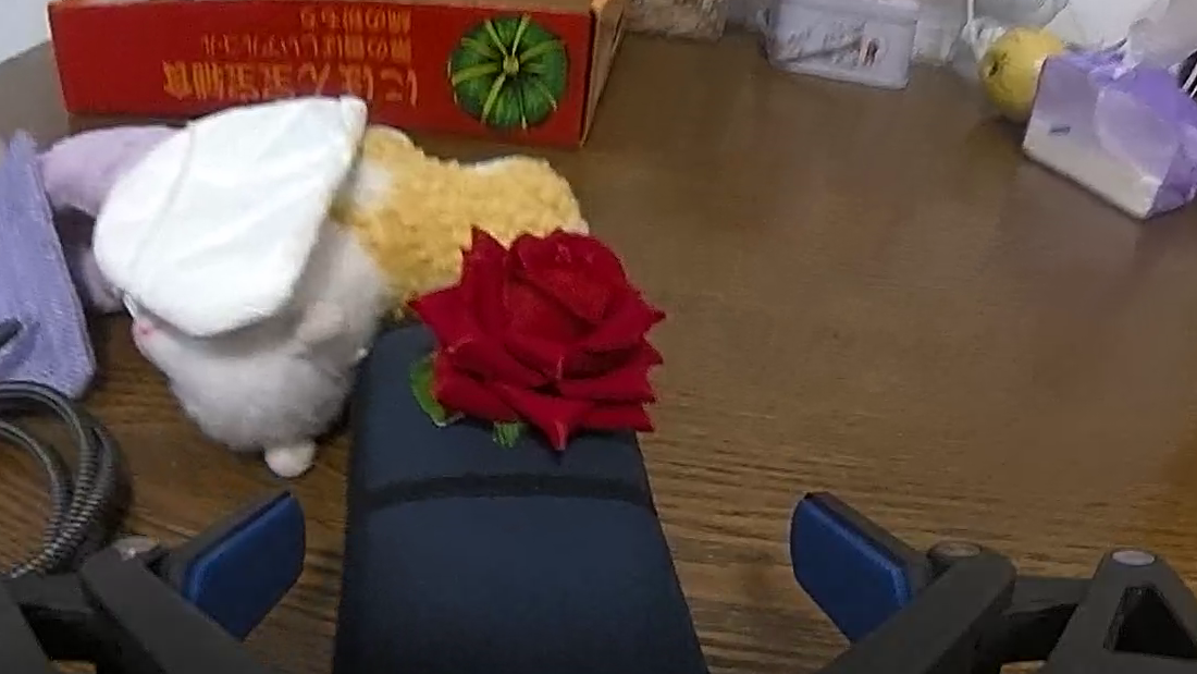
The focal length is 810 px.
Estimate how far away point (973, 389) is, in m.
0.25
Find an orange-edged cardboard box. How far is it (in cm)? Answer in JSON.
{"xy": [497, 37], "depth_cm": 36.1}
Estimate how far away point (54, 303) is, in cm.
22.5
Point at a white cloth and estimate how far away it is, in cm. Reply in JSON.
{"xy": [208, 229], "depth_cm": 19.5}
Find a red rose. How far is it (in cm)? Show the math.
Location: (540, 328)
Edge pixels: (436, 337), (649, 343)
Size in the image = sqrt((649 - 436)^2 + (343 - 337)^2) = 213 px
Physical size: about 4.7 cm
Depth = focal length * physical size / size in the image = 810 * 4.7 / 213 = 17.9 cm
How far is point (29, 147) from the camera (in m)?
0.23
